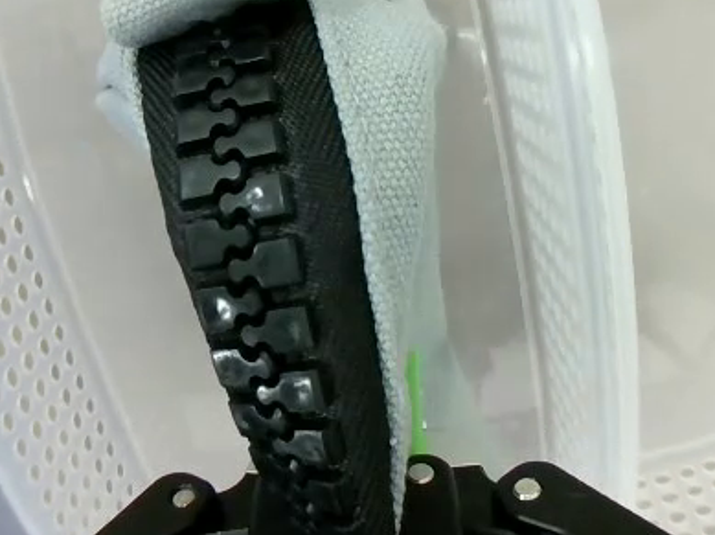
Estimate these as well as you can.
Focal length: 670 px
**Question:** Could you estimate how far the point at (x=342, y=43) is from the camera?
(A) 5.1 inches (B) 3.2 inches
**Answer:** B

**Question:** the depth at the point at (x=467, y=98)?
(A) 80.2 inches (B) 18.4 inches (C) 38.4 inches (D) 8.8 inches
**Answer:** D

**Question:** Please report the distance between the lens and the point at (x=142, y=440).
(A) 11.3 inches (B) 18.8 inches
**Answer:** A

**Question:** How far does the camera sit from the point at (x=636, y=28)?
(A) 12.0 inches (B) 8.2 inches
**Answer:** B

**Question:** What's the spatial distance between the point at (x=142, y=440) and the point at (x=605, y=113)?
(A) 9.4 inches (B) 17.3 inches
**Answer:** A

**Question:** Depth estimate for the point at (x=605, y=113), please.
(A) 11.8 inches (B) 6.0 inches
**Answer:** B

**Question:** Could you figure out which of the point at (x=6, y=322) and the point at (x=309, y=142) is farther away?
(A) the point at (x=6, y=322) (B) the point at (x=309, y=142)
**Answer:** A

